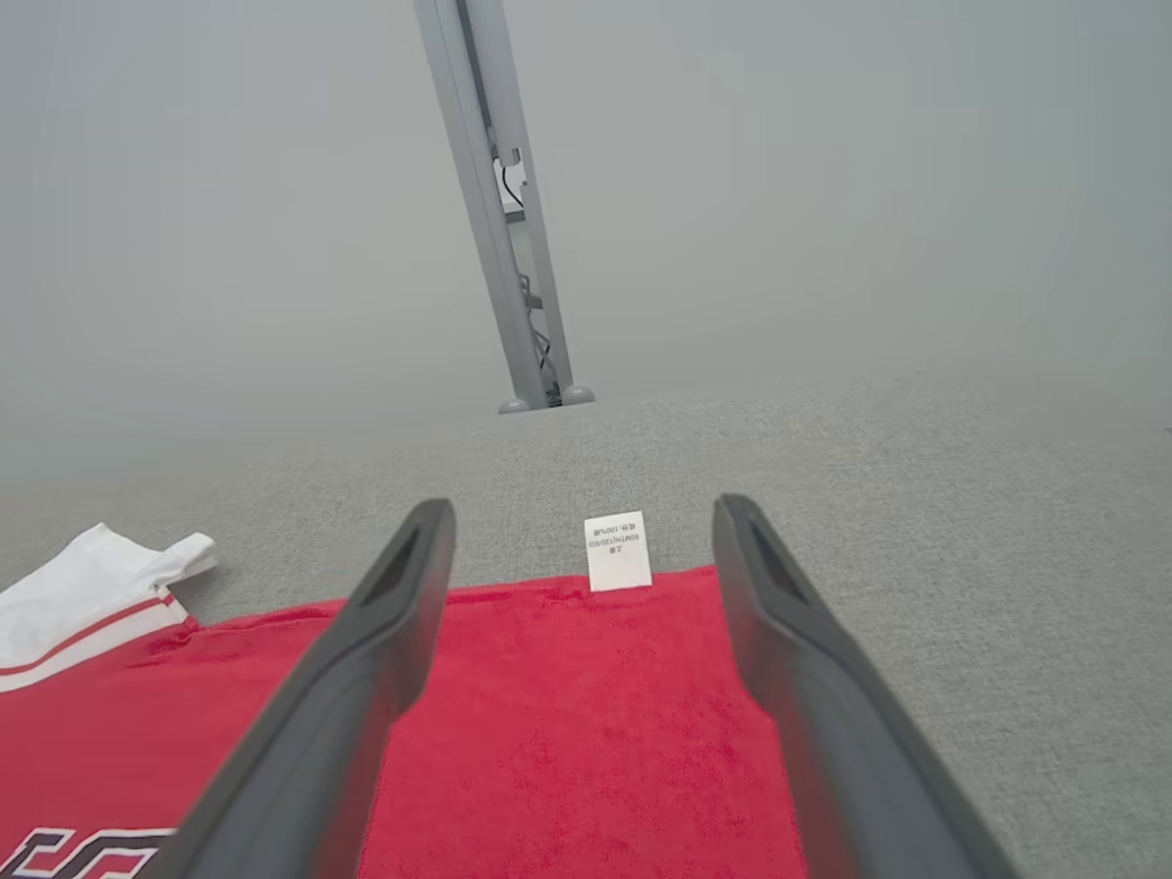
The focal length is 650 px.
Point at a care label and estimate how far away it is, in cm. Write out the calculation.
Position in the image: (614, 534)
Edges: (612, 515), (621, 588)
Apparent size = sqrt((621 - 612)^2 + (588 - 515)^2) = 74 px
Real size: about 3.0 cm
Distance from the camera = focal length * real size / apparent size = 650 * 3.0 / 74 = 26.4 cm
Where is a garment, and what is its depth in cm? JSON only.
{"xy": [17, 752], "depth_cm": 24.4}
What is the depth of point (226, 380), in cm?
73.6
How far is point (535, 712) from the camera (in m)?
0.22
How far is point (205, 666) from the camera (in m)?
0.27
